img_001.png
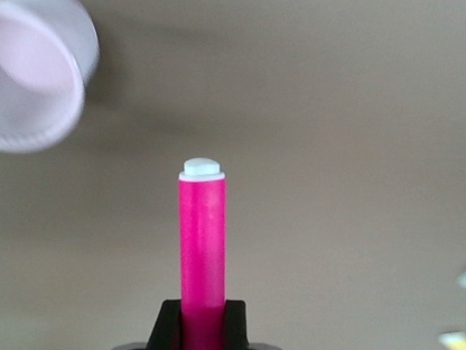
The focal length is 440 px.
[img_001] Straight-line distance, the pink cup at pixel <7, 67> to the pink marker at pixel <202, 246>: 27.8 cm.
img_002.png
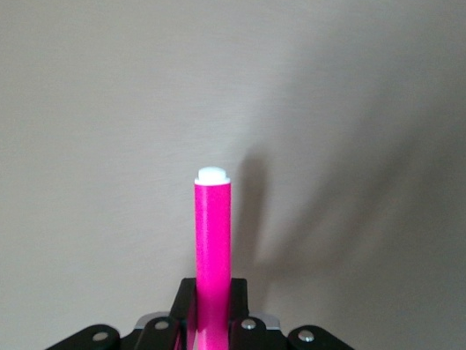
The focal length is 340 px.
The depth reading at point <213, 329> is 14.9 cm.
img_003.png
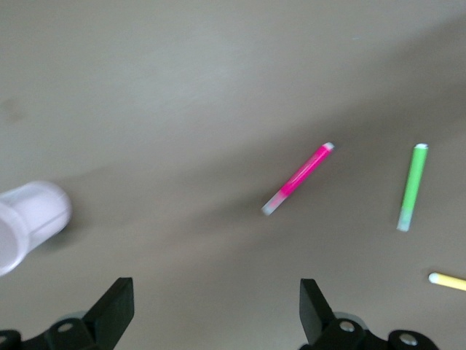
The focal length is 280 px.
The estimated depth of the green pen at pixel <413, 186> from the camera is 40.5 cm.
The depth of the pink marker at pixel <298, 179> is 40.1 cm.
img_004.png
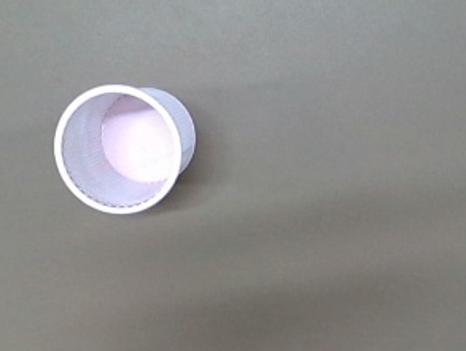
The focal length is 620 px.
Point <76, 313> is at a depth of 56.1 cm.
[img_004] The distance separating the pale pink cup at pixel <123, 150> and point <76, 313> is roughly 15.9 cm.
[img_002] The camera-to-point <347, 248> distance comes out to 17.7 cm.
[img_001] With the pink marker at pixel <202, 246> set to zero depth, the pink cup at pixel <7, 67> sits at 19.6 cm.
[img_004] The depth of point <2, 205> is 54.9 cm.
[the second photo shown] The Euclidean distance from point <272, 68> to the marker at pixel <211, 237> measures 9.1 cm.
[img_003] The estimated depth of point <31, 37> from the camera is 35.6 cm.
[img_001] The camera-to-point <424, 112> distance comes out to 41.5 cm.
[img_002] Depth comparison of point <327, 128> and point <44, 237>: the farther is point <44, 237>.
